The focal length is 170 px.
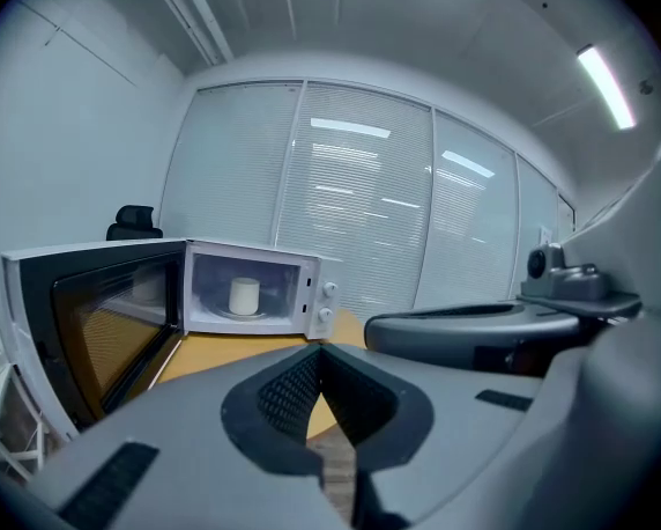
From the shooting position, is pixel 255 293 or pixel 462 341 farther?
pixel 255 293

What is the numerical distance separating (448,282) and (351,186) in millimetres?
1079

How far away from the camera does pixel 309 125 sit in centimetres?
110.5

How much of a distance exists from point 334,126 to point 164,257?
55.45 inches

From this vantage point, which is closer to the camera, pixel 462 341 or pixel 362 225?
pixel 462 341

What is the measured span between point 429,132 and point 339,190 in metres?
0.98

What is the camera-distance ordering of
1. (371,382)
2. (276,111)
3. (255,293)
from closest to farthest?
(371,382) → (255,293) → (276,111)

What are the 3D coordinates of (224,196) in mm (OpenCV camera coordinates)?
(-815, -529, 1153)

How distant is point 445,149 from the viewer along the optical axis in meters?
1.17

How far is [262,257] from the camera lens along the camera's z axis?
434 millimetres

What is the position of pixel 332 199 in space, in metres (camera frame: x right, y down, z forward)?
(0.015, -0.462, 1.183)

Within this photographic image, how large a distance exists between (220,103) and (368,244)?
183.5 cm

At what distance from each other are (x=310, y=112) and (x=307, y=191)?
0.68 metres

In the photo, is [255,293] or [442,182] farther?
[442,182]

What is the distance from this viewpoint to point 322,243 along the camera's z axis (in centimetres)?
121.5

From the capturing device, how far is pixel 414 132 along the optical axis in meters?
1.15

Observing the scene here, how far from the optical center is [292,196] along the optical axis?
1.17 m

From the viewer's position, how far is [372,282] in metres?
1.25

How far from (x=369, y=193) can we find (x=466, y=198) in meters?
0.88

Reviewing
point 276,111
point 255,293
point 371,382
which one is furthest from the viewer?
point 276,111

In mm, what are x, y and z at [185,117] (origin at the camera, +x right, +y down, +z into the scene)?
(-1385, -1414, 1025)

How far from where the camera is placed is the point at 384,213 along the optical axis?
3.960ft

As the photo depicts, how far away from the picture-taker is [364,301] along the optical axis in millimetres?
1266
